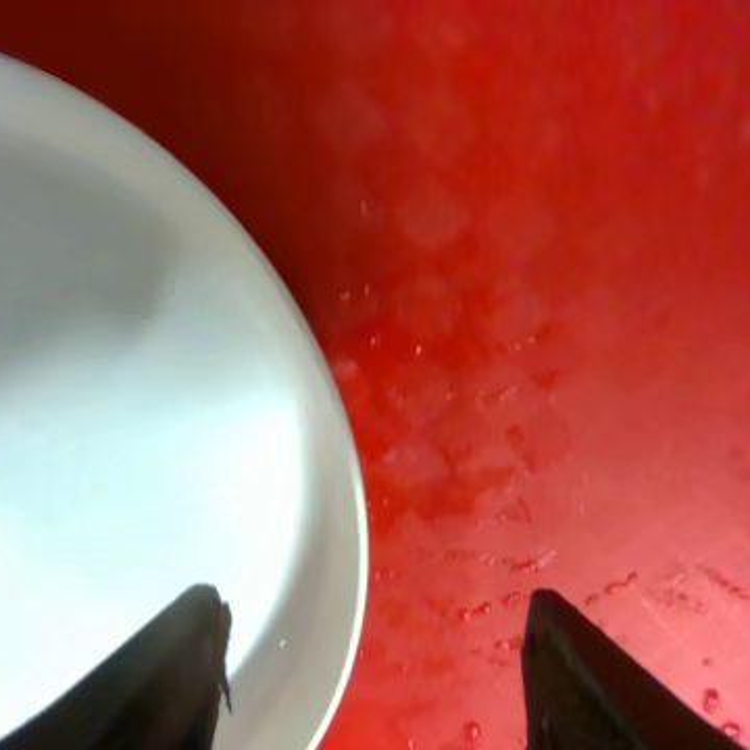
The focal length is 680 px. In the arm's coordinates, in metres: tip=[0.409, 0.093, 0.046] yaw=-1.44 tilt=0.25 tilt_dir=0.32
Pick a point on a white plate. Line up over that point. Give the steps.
White plate: pixel (34, 298)
Where the gripper would land: (381, 487)
Offset right in the picture ≈ -0.073 m
Offset up in the picture ≈ 0.040 m
Picture right, in the arm's axes = (cos(yaw), sin(yaw)) = (cos(-1.44), sin(-1.44)) = (0.130, -0.991)
Picture up, in the arm's axes = (-sin(yaw), cos(yaw)) = (0.991, 0.130)
Move = offset right · picture right + offset up · picture up = -0.073 · (0.130, -0.991) + 0.040 · (0.991, 0.130) = (0.030, 0.078) m
New position = tip + move = (0.409, 0.093) + (0.030, 0.078) = (0.439, 0.171) m
Length of the move = √(0.030² + 0.078²) = 0.084 m
Lined up before moving (within 0.02 m)? 0.084 ≥ 0.02, so no
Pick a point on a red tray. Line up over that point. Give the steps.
Red tray: pixel (594, 205)
Where the gripper would land: (381, 487)
Offset right in the picture ≈ 0.041 m
Offset up in the picture ≈ 0.060 m
Picture right, in the arm's axes = (cos(yaw), sin(yaw)) = (cos(-1.44), sin(-1.44)) = (0.130, -0.991)
Picture up, in the arm's axes = (-sin(yaw), cos(yaw)) = (0.991, 0.130)
Move = offset right · picture right + offset up · picture up = 0.041 · (0.130, -0.991) + 0.060 · (0.991, 0.130) = (0.065, -0.033) m
New position = tip + move = (0.409, 0.093) + (0.065, -0.033) = (0.474, 0.060) m
Length of the move = √(0.065² + (-0.033)²) = 0.073 m
Lined up before moving (within 0.02 m)? 0.073 ≥ 0.02, so no
